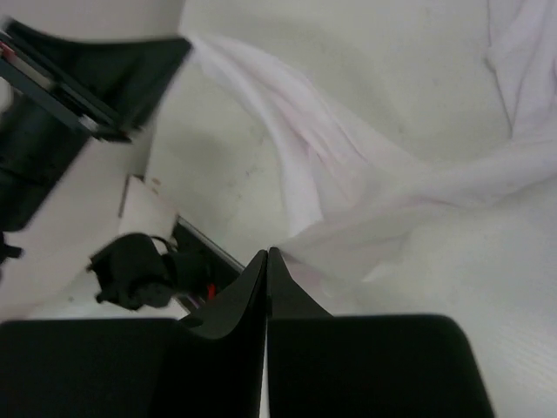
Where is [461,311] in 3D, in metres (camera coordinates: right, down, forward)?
(0.149, 0.081, 0.278)

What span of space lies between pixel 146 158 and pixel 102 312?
15.85 inches

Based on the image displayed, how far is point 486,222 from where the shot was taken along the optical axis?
0.269 m

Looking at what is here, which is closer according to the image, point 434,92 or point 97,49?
point 97,49

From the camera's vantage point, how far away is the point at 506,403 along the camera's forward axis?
25.4 centimetres

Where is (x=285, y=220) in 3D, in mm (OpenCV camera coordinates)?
(7, 10, 414)

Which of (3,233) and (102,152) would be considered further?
(102,152)

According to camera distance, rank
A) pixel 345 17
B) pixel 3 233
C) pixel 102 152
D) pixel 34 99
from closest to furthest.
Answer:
pixel 34 99 < pixel 3 233 < pixel 345 17 < pixel 102 152

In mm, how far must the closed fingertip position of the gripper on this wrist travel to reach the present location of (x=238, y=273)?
325

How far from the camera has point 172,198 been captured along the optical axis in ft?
1.961

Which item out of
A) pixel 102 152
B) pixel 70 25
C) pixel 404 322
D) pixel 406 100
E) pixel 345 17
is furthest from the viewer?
pixel 102 152

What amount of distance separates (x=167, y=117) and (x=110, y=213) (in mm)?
239

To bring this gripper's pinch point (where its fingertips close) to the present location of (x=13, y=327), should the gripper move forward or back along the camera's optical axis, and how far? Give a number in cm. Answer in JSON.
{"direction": "back", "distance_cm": 11.5}

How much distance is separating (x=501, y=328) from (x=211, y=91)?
1.563 feet

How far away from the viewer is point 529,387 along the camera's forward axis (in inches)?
9.68

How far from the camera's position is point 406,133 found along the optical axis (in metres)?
0.316

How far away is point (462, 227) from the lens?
11.06 inches

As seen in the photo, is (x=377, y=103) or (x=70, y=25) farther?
(x=70, y=25)

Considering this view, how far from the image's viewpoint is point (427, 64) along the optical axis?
30.5cm

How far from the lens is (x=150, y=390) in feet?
0.098

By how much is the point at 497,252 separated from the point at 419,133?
0.120 metres

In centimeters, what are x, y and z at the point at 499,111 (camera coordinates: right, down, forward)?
(17.2, -7.9, 26.6)

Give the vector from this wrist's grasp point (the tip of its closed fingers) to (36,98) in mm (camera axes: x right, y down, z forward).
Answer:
(-161, -96, 81)

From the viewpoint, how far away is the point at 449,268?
0.940 feet

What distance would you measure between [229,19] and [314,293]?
0.418 m

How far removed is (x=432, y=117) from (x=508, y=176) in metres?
0.081

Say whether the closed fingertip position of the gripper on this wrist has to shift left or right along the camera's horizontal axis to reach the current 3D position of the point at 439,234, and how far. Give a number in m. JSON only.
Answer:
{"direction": "right", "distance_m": 0.142}
